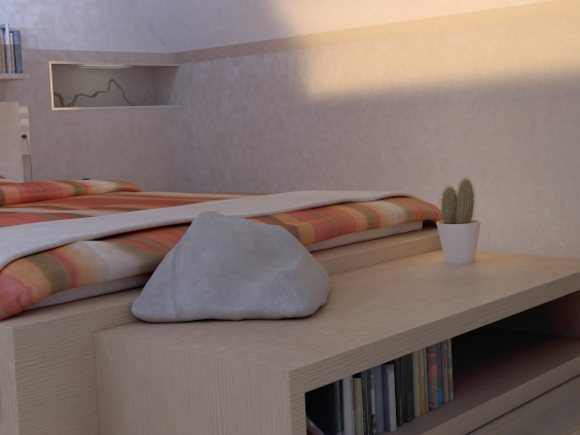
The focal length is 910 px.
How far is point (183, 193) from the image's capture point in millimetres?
4104

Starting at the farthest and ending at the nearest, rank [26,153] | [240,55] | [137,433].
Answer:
[240,55] > [26,153] > [137,433]

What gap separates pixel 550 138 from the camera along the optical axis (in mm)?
4459

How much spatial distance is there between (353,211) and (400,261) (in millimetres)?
241

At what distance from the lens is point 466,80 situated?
474 cm

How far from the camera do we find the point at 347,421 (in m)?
2.03

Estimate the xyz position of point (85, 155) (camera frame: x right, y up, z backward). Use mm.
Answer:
(-1288, 391, -5763)

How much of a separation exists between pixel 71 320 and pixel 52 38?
3.75 m

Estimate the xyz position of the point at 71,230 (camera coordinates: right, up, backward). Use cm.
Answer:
(-61, -4, -255)

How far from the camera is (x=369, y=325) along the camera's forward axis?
2137 mm

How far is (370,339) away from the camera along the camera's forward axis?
200 cm

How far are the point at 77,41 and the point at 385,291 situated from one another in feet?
12.3

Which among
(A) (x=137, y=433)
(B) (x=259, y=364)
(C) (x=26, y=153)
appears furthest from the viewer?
(C) (x=26, y=153)

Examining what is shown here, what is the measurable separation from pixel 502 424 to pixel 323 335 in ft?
1.94

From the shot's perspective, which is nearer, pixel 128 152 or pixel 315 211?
pixel 315 211

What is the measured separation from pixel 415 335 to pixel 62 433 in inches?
33.7

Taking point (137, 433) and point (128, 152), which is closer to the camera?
point (137, 433)

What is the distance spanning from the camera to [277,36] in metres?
5.52

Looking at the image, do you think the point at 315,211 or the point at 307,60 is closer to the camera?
the point at 315,211

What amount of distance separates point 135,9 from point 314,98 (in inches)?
56.8

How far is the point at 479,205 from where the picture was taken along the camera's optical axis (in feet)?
15.7

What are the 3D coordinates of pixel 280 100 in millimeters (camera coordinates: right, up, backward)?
(-61, 733, -5668)

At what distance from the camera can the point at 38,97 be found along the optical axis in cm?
550
